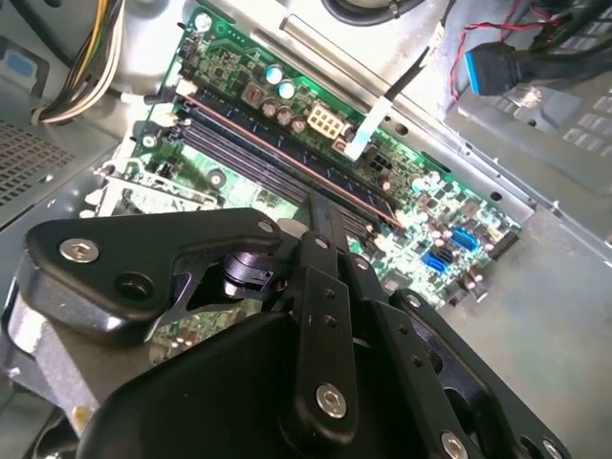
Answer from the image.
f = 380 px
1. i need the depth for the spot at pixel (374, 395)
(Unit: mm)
That's 76 mm.
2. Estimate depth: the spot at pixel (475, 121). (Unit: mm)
198 mm, roughly.
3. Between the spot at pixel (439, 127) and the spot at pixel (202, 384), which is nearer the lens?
Going with the spot at pixel (202, 384).
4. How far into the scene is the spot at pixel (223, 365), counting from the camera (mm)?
I'd estimate 68 mm.
